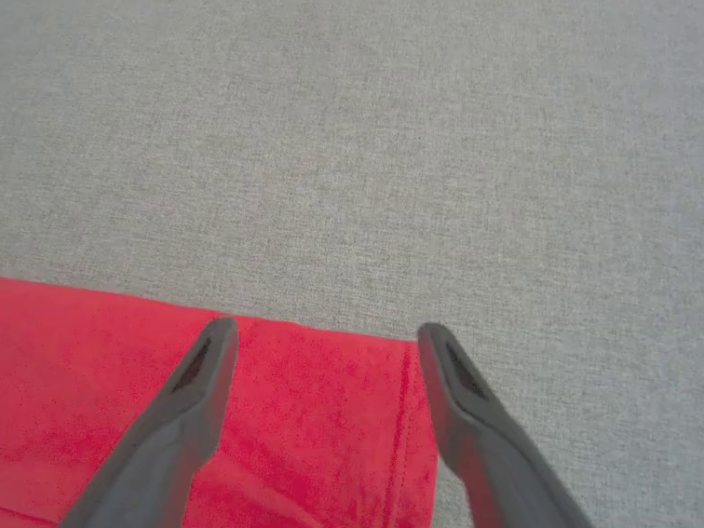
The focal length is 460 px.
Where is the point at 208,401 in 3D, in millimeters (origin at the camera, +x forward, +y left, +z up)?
(81, 26, -25)

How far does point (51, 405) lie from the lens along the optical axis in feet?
0.633

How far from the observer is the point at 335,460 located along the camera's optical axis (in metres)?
0.184

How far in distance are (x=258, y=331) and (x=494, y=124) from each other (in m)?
0.167

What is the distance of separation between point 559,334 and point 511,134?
0.111 metres

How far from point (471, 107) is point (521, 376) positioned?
0.149 metres

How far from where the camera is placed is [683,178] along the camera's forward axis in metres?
0.243

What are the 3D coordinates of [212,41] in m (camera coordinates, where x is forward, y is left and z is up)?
(0.299, 0.090, 0.144)

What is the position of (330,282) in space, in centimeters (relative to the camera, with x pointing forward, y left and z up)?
(22.0, 1.0, -0.9)

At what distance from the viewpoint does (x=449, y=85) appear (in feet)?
0.897

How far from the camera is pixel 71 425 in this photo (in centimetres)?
19.0

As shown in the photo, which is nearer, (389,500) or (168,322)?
(389,500)

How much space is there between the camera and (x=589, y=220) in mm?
232

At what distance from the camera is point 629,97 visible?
0.268 meters

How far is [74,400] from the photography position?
193 millimetres

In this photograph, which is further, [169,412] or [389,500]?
[389,500]

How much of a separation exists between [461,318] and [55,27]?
1.121 feet

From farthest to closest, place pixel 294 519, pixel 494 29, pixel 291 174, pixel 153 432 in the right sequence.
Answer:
1. pixel 494 29
2. pixel 291 174
3. pixel 294 519
4. pixel 153 432

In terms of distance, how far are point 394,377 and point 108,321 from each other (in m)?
0.135

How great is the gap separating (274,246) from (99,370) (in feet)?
0.327

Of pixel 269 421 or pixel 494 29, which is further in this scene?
pixel 494 29

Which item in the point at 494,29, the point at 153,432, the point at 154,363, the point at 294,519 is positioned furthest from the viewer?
the point at 494,29

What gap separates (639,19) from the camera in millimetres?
301
